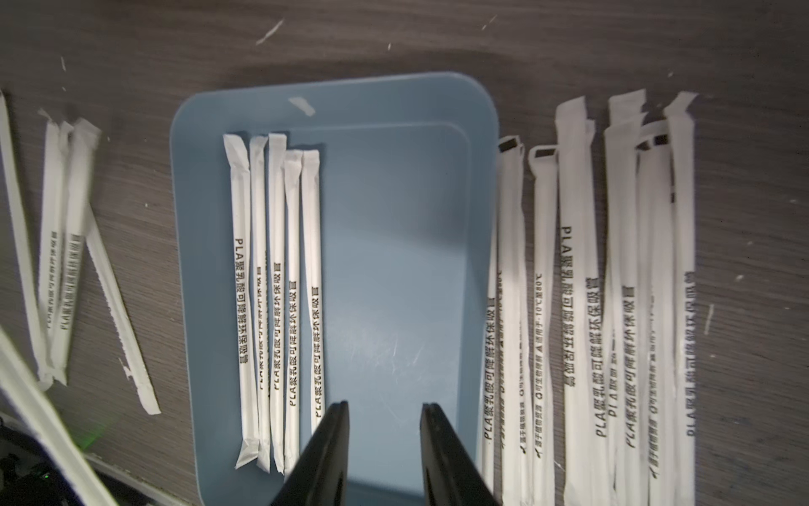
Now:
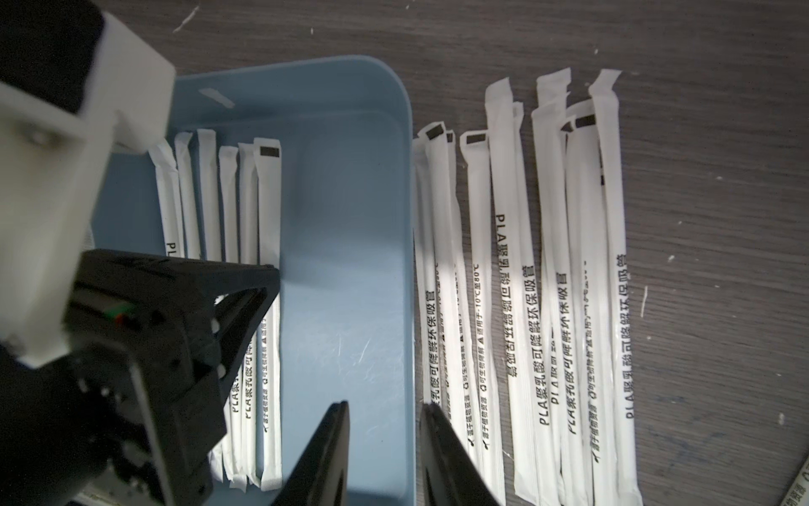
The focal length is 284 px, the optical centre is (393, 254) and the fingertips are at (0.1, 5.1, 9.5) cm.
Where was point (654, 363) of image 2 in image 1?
[717, 382]
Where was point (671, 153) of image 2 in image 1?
[745, 175]
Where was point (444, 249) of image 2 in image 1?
[508, 257]
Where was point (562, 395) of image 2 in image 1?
[621, 408]
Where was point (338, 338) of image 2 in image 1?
[395, 339]
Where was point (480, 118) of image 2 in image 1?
[550, 134]
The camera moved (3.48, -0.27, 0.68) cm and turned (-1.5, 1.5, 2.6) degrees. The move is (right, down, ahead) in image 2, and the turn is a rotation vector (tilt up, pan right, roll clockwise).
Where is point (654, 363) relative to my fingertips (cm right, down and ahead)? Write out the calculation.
In image 1: (717, 382)
Lens distortion: small
Corrected for the turn = (717, 382) rotated by (1.5, -1.5, -2.6) degrees = (702, 356)
Shift in x = 702 - 654 = 48 px
Pixels from centre = 702 - 393 = 309 px
Depth = (focal length × move right - pixels from centre × move ahead) / shift = (284 × 3.48 - 309 × 0.68) / 48 = (988.32 - 210.12) / 48 = 778.2 / 48 = 16.2 cm
Right of the camera ≈ 15.0 cm
Down from the camera ≈ 5.8 cm
From the fingertips = (right, down, depth) - fingertips = (15.0, 5.8, 16.2) - (0.1, 5.1, 9.5) = (14.9, 0.7, 6.7) cm
Between the fingers? no
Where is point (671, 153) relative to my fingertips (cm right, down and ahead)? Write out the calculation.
In image 1: (745, 175)
Lens distortion: small
Corrected for the turn = (745, 175) rotated by (1.5, -1.5, -2.6) degrees = (726, 154)
Shift in x = 726 - 671 = 55 px
Pixels from centre = 726 - 393 = 333 px
Depth = (focal length × move right - pixels from centre × move ahead) / shift = (284 × 3.48 - 333 × 0.68) / 55 = (988.32 - 226.44) / 55 = 761.88 / 55 = 13.9 cm
Right of the camera ≈ 13.7 cm
Down from the camera ≈ -4.6 cm
From the fingertips = (right, down, depth) - fingertips = (13.7, -4.6, 13.9) - (0.1, 5.1, 9.5) = (13.6, -9.7, 4.4) cm
Between the fingers? no
